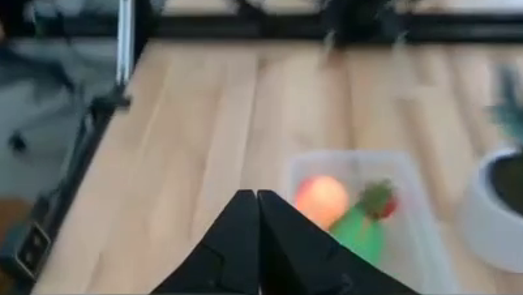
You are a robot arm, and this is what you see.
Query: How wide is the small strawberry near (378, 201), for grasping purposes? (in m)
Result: roughly 0.034 m
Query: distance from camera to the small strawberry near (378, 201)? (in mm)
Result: roughly 401 mm
